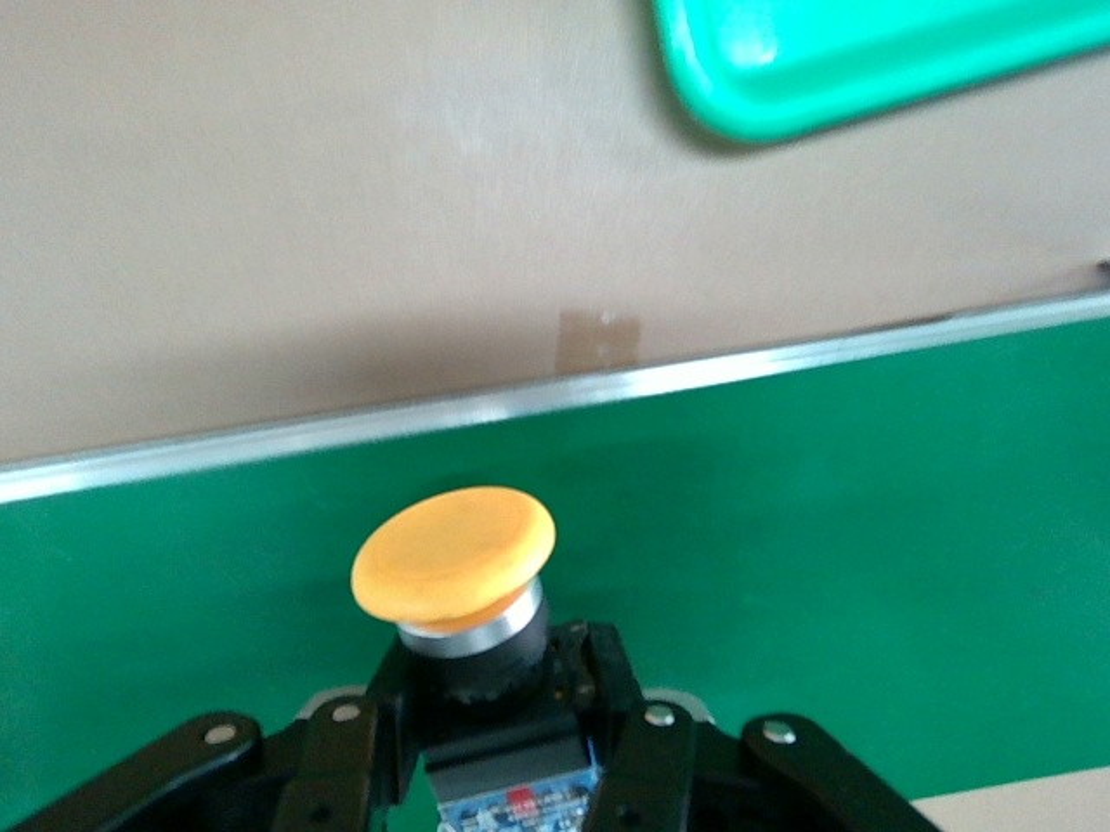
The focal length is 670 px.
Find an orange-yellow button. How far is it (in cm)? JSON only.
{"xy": [444, 564], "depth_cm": 12.7}
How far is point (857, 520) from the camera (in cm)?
18.8
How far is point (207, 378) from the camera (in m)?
0.235
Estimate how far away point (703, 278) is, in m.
0.237
